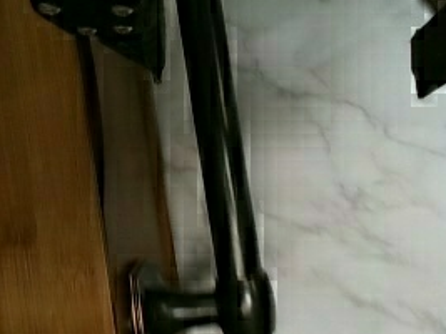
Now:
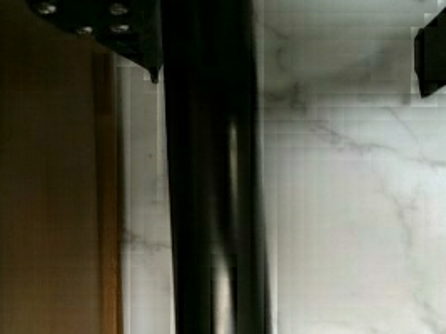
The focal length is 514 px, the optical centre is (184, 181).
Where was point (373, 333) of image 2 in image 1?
[312, 204]
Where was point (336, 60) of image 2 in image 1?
[280, 46]
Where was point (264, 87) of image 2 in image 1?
[239, 66]
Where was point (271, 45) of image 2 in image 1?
[240, 40]
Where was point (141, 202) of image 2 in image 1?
[170, 144]
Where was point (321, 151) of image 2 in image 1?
[275, 102]
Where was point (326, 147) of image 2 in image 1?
[278, 99]
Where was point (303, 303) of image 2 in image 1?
[272, 192]
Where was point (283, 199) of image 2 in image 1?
[255, 133]
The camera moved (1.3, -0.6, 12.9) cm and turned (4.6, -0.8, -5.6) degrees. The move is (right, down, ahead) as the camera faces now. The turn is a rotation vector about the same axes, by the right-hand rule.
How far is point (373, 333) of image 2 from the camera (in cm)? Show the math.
In image 1: (312, 204)
Lens distortion: small
Without the rotation = (312, 204) rotated by (-4.6, 0.8, 5.6) degrees = (316, 259)
Parallax in y = 259 - 333 = -74 px
Pixels from centre = 259 - 181 = 78 px
Depth = (focal length * move down - pixels from centre * move ahead) / parallax = (514 * (-0.6) - 78 * 12.9) / (-74) = (-308.4 - 1006.2) / (-74) = -1314.6 / (-74) = 17.8 cm
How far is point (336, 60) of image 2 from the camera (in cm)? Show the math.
In image 1: (280, 46)
Lens distortion: small
Without the rotation = (280, 46) rotated by (-4.6, 0.8, 5.6) degrees = (296, 99)
Parallax in x = 296 - 336 = -40 px
Pixels from centre = 296 - 184 = 112 px
Depth = (focal length * move right - pixels from centre * move ahead) / parallax = (514 * 1.3 - 112 * 12.9) / (-40) = (668.2 - 1444.8) / (-40) = -776.6 / (-40) = 19.4 cm
